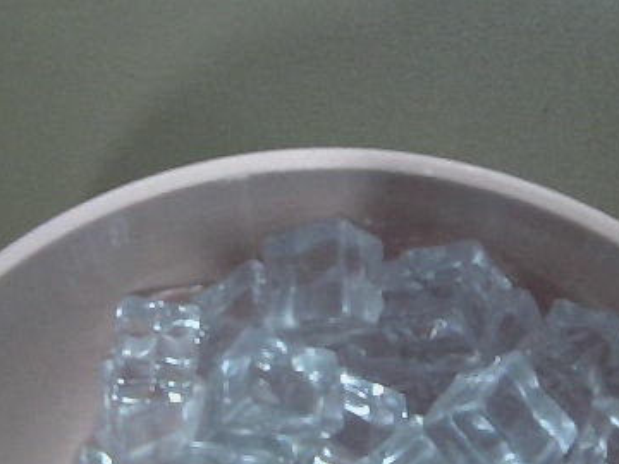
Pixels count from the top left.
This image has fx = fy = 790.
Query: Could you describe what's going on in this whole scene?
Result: A round, pale pinkish container with a smooth rim sits on a plain grey-green surface. Inside it is a pile of clear, shiny chunks that look like ice cubes, some of them catching bright highlights. The container is cut off by the edges of the photo.
Query: If you measured from the camera, would pixel (102, 47) or the ice located at (399, 457) be closer? Answer in a sentence.
Result: Of pixel (102, 47) and the ice located at (399, 457), the camera is closer to the ice located at (399, 457).
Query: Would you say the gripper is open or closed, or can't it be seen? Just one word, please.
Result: Unseen
Query: What distance is the pink bowl located at (348, 170) from the camera at? Answer in a sentence.
Result: The pink bowl located at (348, 170) lies at roughly 133 mm from the camera.
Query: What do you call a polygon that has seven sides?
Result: A heptagon
Query: I want to know how far the ice located at (399, 457) is from the pink bowl located at (348, 170). Answer in a sentence.
Result: The vector from the ice located at (399, 457) to the pink bowl located at (348, 170) has a length of 71 mm.
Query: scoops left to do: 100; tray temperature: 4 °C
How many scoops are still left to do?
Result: There are 100 scoops left to do.
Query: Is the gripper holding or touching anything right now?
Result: No gripper is visible in the photo, so I can't tell whether it is holding or touching anything.
